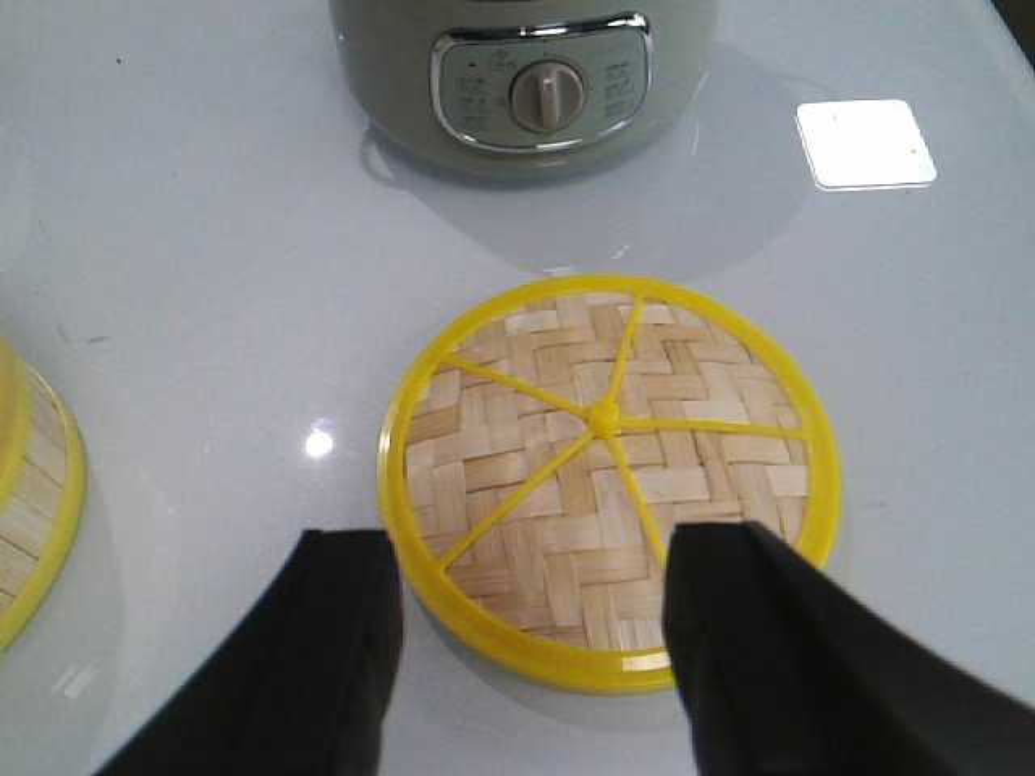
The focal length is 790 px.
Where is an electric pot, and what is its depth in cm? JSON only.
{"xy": [494, 88], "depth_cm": 43.2}
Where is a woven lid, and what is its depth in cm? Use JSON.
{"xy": [587, 413], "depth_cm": 37.7}
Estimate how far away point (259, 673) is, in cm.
8.0
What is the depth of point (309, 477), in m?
0.411
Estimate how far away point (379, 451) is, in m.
0.400
